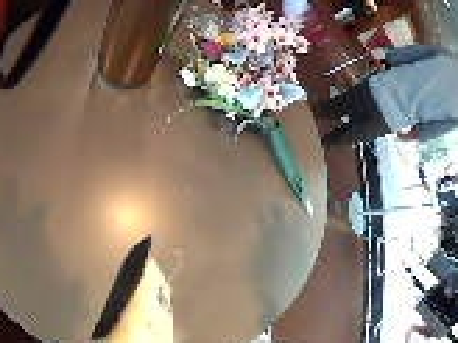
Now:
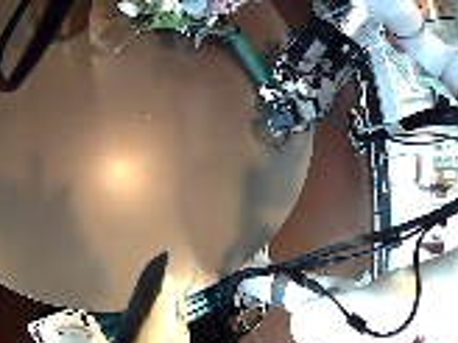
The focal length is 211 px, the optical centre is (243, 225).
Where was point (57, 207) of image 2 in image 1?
[81, 253]
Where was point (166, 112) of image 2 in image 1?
[202, 187]
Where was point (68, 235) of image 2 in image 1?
[85, 283]
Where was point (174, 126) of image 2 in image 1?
[207, 202]
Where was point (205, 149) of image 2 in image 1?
[230, 227]
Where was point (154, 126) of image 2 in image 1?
[190, 198]
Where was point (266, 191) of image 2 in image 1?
[276, 272]
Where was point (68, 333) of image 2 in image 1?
out of view
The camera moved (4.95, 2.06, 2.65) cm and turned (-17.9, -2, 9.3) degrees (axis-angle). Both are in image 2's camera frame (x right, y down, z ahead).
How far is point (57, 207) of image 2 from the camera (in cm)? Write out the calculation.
Same point in image 1: (81, 253)
Lens distortion: too large to triangulate
Estimated depth ≈ 24.1 cm
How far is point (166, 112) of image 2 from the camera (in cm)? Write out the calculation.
Same point in image 1: (202, 187)
Lens distortion: too large to triangulate
Estimated depth ≈ 32.6 cm
